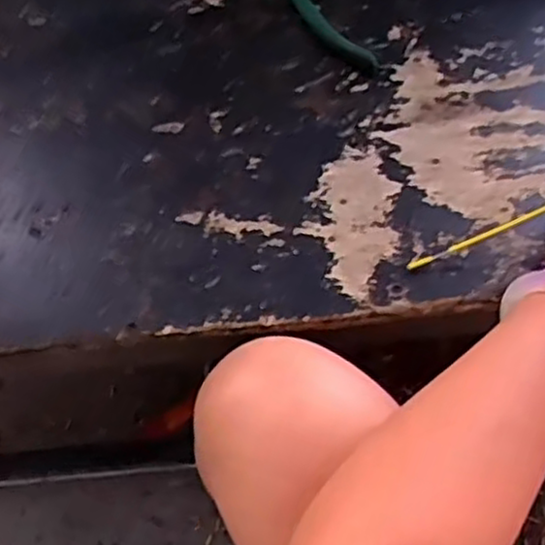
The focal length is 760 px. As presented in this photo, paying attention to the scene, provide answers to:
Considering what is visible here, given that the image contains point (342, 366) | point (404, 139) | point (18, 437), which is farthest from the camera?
point (18, 437)

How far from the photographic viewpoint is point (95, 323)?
0.446 m

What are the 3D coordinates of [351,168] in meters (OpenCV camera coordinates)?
(0.051, -0.068, 0.488)

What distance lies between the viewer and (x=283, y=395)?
36.6cm

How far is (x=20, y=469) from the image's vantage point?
830 millimetres

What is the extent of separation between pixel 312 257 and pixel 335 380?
0.103 meters

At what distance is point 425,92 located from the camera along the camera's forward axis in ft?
1.677

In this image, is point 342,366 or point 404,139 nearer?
point 342,366

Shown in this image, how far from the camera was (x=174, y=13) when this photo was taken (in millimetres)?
557

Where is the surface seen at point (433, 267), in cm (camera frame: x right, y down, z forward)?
(9.6, -0.3, 44.8)

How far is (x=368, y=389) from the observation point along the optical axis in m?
0.387

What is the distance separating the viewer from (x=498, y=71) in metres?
0.514

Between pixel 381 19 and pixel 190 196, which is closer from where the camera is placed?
pixel 190 196

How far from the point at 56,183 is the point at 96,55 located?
11.7 centimetres

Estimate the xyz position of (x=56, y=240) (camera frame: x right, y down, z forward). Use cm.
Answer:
(-13.4, -2.0, 47.2)

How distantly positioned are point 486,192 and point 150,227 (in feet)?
0.695

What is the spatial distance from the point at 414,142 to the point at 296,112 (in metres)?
0.082

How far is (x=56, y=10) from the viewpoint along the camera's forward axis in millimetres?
571

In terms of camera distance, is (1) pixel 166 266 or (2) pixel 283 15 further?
(2) pixel 283 15

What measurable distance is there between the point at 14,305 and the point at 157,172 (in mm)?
123

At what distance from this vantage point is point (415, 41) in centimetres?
53.5

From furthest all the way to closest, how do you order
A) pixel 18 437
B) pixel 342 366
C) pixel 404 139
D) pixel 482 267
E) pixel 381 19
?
pixel 18 437, pixel 381 19, pixel 404 139, pixel 482 267, pixel 342 366

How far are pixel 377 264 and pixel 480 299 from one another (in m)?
0.063
